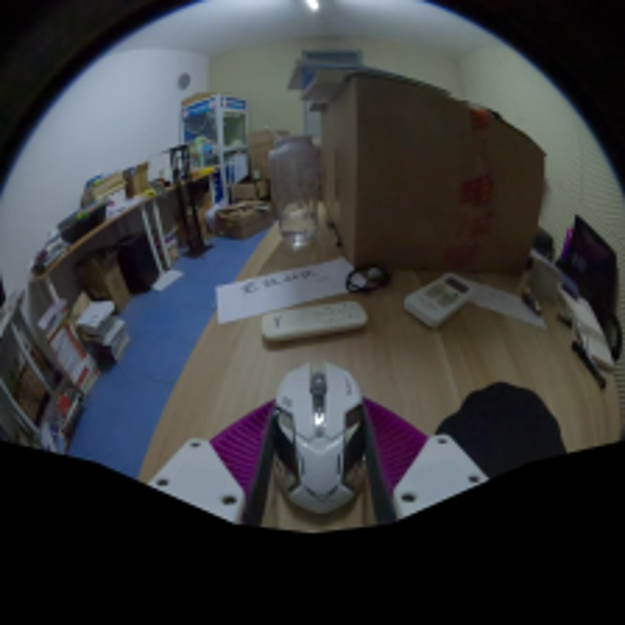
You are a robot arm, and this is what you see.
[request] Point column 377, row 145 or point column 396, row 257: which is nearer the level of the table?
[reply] point column 396, row 257
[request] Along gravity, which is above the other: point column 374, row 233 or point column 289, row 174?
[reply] point column 289, row 174
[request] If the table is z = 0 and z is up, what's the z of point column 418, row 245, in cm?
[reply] 5cm
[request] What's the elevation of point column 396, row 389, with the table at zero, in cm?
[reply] 0cm
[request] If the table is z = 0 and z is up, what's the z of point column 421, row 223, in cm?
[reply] 9cm
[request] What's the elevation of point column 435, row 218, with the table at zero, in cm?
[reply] 10cm
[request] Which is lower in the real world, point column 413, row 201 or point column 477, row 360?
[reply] point column 477, row 360
